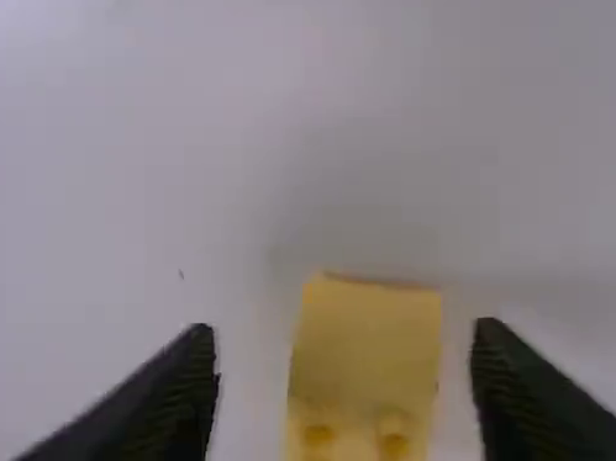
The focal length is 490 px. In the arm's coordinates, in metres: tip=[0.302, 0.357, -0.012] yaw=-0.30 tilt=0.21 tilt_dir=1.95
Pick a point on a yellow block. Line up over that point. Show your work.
Yellow block: at (367, 351)
Spot straight below the gripper: (348, 339)
Offset right in the picture ~ 0.004 m
Offset up in the picture ~ -0.003 m
Picture right, in the arm's axes = (cos(yaw), sin(yaw)) = (cos(-0.30), sin(-0.30)) = (0.955, -0.296)
Picture up, in the arm's axes = (-sin(yaw), cos(yaw)) = (0.296, 0.955)
Move = offset right * picture right + offset up * picture up = 0.004 * (0.955, -0.296) + (-0.003) * (0.296, 0.955) = (0.003, -0.004) m
Goal = tip + move = (0.302, 0.357) + (0.003, -0.004) = (0.305, 0.353) m
Distance to move = sqrt(0.003**2 + (-0.004)**2) = 0.005 m
Lined up before the move (within 0.02 m)? 0.005 < 0.02, so yes
